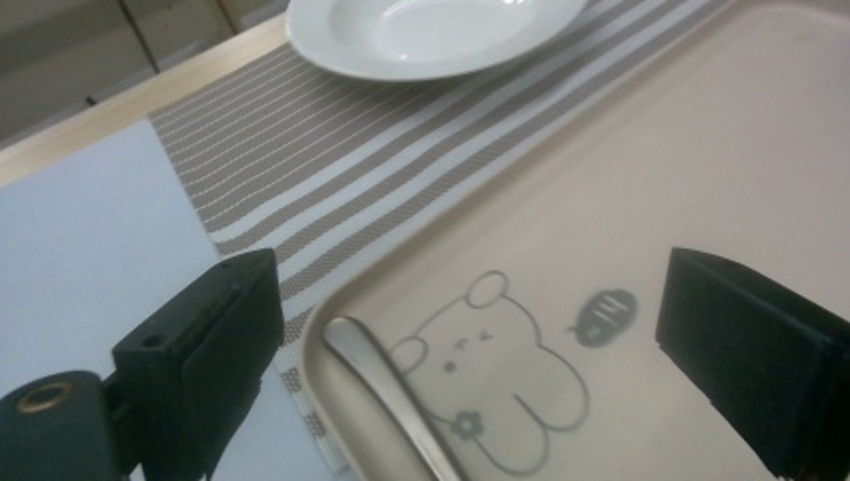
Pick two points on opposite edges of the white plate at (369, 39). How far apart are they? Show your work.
Actual size ~ 16.3 cm
Edges: (291, 40), (546, 40)
Apparent size = 546 - 291 = 255 px
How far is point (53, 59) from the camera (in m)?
1.058
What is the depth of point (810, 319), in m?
0.063
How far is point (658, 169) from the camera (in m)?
0.222
